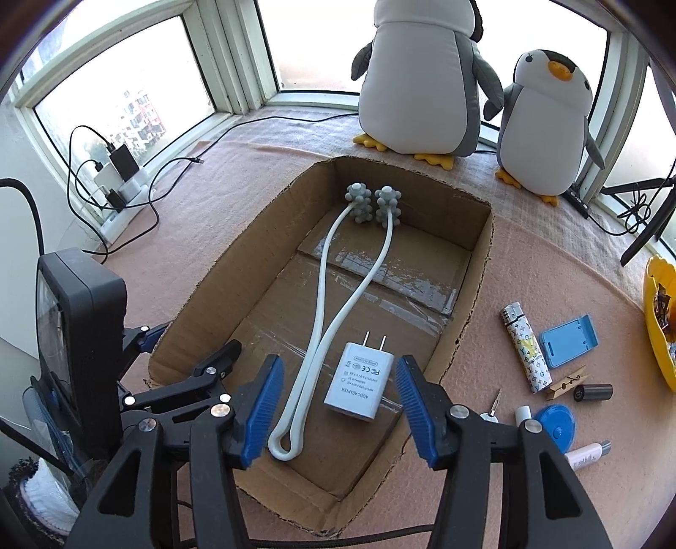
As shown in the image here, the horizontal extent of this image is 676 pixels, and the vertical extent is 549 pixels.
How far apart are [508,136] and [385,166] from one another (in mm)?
197

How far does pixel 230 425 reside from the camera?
0.231 feet

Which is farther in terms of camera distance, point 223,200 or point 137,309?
point 223,200

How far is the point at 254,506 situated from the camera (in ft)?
0.483

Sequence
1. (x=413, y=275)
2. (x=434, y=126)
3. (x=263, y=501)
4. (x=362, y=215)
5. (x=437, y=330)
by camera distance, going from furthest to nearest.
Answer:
(x=434, y=126), (x=362, y=215), (x=413, y=275), (x=437, y=330), (x=263, y=501)

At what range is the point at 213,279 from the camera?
0.600 ft

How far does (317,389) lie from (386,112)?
333mm

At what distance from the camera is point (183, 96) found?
1.230ft

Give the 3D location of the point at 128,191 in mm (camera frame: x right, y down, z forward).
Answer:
(-367, -177, 318)

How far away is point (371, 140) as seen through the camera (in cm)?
33.6

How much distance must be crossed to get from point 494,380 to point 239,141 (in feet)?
1.736

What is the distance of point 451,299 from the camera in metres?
0.206

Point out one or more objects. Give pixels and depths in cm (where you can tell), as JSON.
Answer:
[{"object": "blue round case", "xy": [556, 425]}, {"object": "tripod", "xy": [646, 234]}, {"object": "yellow bowl", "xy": [656, 332]}, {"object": "white plug adapter", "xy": [359, 382], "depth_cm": 16.1}, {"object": "open cardboard box", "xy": [469, 292]}, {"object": "blue phone stand", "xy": [571, 340]}]

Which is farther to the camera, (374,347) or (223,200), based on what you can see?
(223,200)

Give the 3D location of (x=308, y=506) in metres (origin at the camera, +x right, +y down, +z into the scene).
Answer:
(-0.019, 0.131, 0.120)

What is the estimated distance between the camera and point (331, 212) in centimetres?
26.8

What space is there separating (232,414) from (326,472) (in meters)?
0.123

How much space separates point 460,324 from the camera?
150mm
